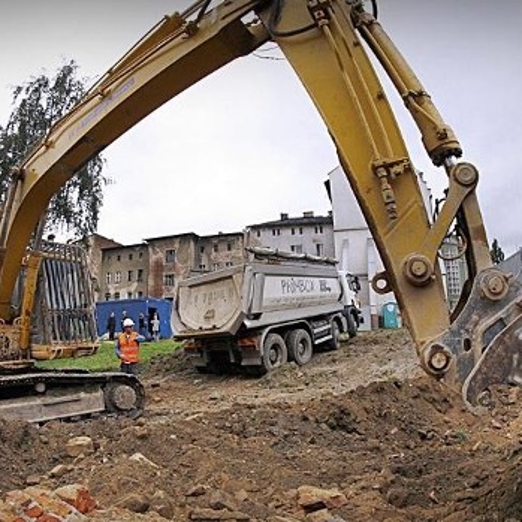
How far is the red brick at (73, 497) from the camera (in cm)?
322.1
